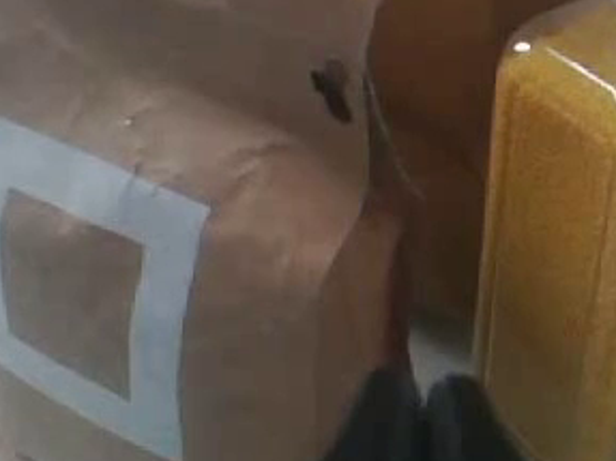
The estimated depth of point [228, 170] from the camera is 21.4 centimeters.
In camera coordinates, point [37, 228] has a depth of 24.2 centimeters.
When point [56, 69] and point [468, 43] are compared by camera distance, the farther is point [468, 43].
